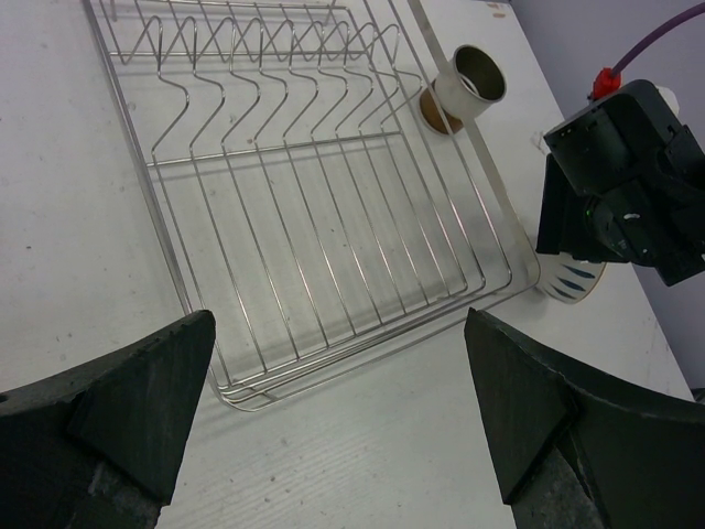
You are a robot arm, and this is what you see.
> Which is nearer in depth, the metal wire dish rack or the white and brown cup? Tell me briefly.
The metal wire dish rack, it seems.
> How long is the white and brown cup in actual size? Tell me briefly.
Estimated 10.6 centimetres.
